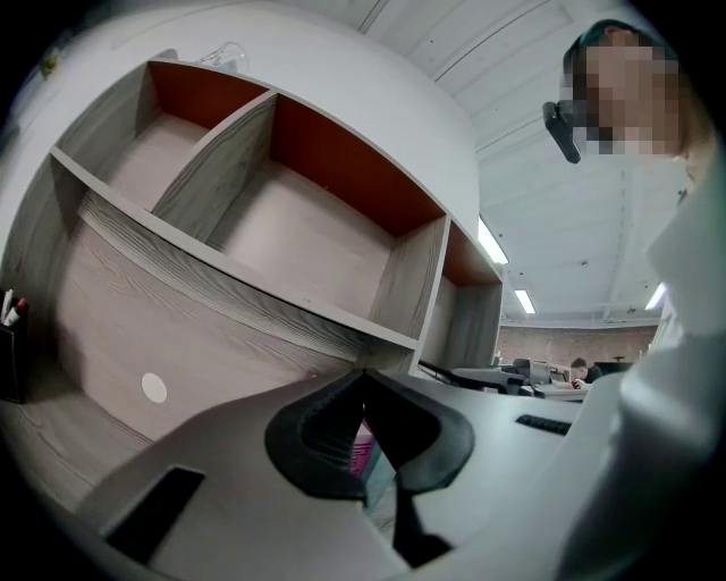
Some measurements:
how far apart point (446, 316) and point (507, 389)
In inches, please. Approx. 10.5 inches
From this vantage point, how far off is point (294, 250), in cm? Approx. 26.2 centimeters
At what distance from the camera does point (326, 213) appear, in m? Approx. 0.291 meters
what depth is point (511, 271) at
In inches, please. Approx. 99.4 inches
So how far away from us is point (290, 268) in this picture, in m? Approx. 0.258 meters
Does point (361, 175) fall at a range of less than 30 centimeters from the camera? Yes
